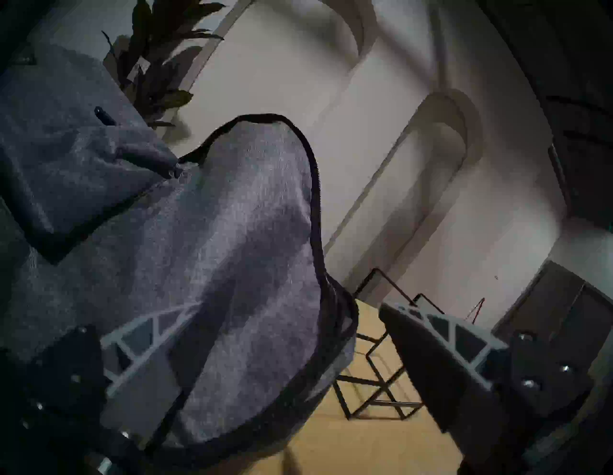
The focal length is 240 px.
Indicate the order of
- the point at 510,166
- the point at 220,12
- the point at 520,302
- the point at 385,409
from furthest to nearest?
the point at 520,302
the point at 510,166
the point at 220,12
the point at 385,409

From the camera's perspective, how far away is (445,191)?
1.977 meters

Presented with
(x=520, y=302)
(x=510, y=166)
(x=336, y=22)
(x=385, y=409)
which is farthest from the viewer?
(x=520, y=302)

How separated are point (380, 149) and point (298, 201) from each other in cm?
154.4

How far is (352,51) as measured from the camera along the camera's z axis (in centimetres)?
143.5

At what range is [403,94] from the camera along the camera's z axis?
1.434m

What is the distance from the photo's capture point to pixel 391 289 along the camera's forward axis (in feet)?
6.489

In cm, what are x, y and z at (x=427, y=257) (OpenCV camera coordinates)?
(107.9, 17.7, 195.8)

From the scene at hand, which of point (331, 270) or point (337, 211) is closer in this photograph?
point (337, 211)

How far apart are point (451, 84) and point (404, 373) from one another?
6.446 ft

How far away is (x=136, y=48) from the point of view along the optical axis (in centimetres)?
85.0

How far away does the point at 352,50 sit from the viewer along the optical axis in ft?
4.695

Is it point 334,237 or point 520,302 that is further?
point 520,302

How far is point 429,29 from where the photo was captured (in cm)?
129.8

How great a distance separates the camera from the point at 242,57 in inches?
51.72

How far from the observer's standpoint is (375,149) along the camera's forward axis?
1.526m

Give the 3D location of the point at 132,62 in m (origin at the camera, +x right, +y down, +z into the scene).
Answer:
(-0.811, -0.830, 0.888)

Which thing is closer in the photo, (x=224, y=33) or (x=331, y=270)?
(x=224, y=33)

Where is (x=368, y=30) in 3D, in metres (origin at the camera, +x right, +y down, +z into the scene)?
(0.430, -1.372, 1.330)

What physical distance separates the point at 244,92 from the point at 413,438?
1.720m

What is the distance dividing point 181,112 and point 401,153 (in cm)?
160.8

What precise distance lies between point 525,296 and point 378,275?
110.50 inches

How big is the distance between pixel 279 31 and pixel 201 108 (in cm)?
70.1
